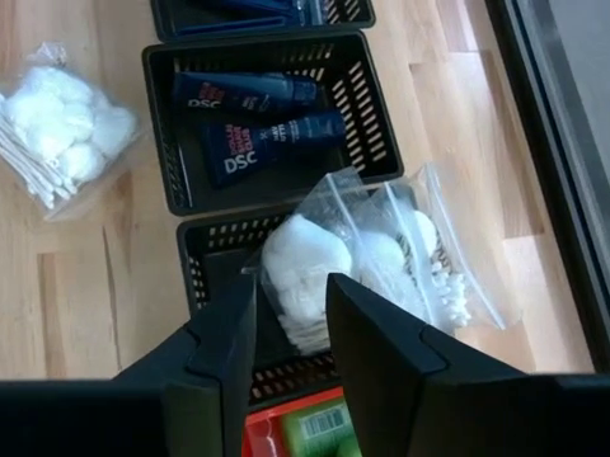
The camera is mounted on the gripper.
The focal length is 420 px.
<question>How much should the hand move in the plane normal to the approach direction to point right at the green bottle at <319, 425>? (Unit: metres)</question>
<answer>Move 0.027 metres right and 0.147 metres down.</answer>
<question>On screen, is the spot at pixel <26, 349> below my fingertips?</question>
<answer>Yes.</answer>
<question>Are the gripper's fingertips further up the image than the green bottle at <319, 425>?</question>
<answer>Yes.</answer>
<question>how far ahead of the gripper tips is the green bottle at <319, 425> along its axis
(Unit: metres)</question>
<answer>About 0.099 metres.</answer>
